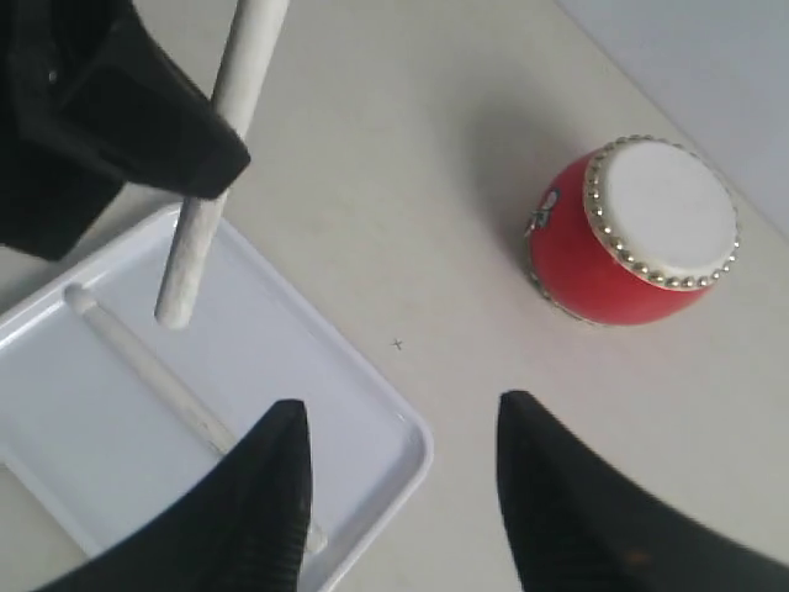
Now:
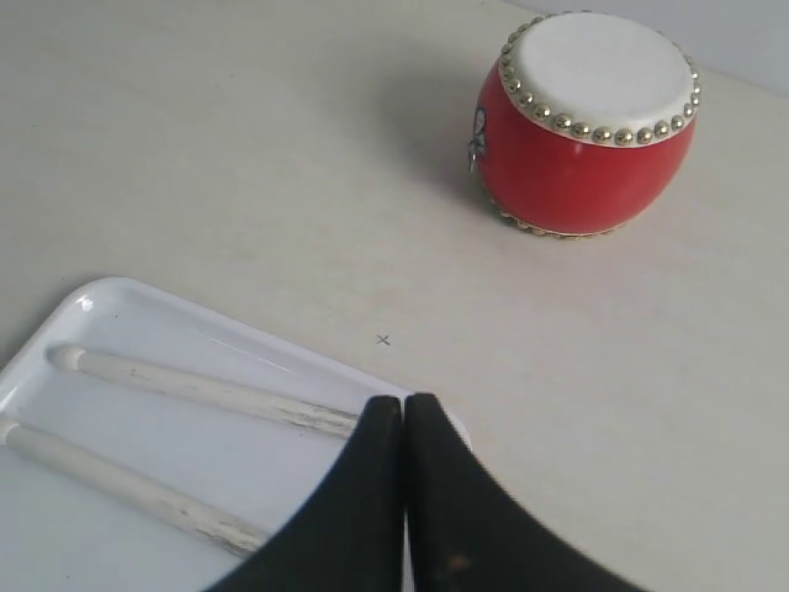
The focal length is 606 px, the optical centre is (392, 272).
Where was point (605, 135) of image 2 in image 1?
[643, 269]
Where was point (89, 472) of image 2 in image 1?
[141, 364]
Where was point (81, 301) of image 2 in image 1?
[174, 215]
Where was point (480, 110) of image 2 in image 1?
[554, 191]
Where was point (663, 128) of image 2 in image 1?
[690, 283]
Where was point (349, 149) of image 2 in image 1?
[430, 160]
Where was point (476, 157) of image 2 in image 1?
[534, 227]
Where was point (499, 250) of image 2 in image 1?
[517, 305]
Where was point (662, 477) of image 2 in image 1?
hidden
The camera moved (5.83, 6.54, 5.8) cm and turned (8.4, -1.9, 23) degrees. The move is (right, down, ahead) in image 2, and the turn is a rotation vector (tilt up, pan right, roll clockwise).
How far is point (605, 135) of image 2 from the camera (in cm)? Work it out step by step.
Same point in image 1: (643, 269)
Lens distortion: small
Corrected for the turn = (643, 269) rotated by (-8.4, 1.9, -23) degrees = (662, 253)
Disparity in y = 253 − 135 = 118 px
Pixels from centre = 253 − 272 = -19 px
Depth = (focal length × move down − pixels from centre × move ahead) ÷ disparity = (606 × 6.54 − (-19) × 5.8) ÷ 118 = (3963.24 − (-110.2)) ÷ 118 = 4073.44 ÷ 118 = 34.5 cm
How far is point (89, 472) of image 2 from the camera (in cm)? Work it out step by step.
Same point in image 1: (141, 364)
Lens distortion: small
Corrected for the turn = (141, 364) rotated by (-8.4, 1.9, -23) degrees = (228, 545)
Disparity in x = 228 − 89 = 139 px
Pixels from centre = 228 − 392 = -164 px
Depth = (focal length × move right − pixels from centre × move ahead) ÷ disparity = (606 × 5.83 − (-164) × 5.8) ÷ 139 = (3532.98 − (-951.2)) ÷ 139 = 4484.18 ÷ 139 = 32.3 cm
